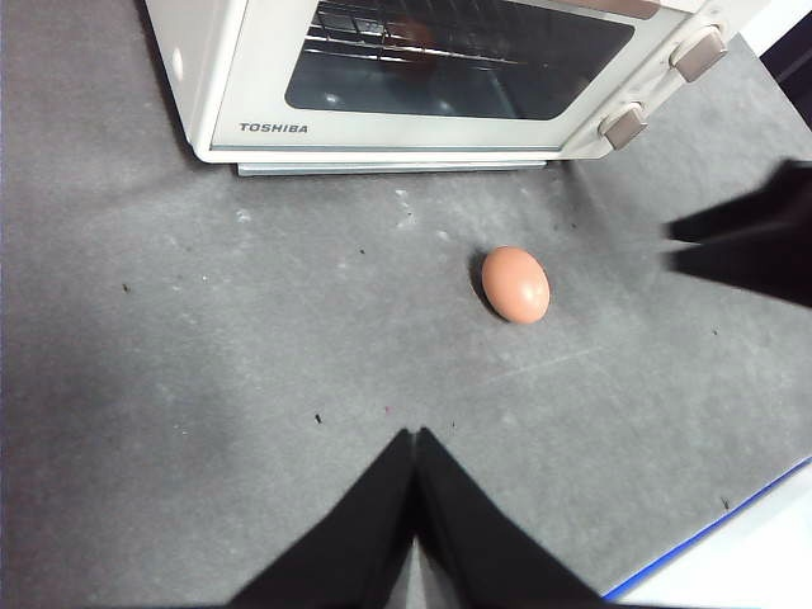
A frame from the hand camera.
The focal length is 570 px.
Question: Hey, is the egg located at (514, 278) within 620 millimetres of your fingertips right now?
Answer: yes

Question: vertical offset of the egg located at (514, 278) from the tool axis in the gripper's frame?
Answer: down by 54 millimetres

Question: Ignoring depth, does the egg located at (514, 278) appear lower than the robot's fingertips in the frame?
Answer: no

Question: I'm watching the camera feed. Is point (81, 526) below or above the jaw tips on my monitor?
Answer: below

